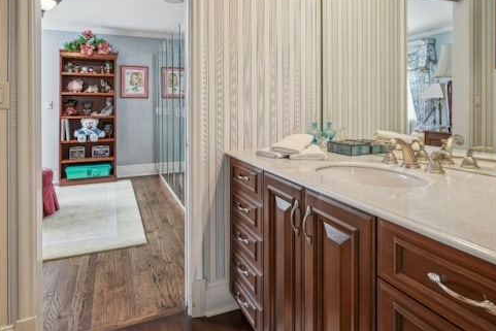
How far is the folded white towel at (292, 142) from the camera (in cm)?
164.9
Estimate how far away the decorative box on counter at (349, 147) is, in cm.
176.4
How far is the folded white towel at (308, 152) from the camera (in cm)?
159.0
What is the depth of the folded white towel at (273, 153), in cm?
165.5
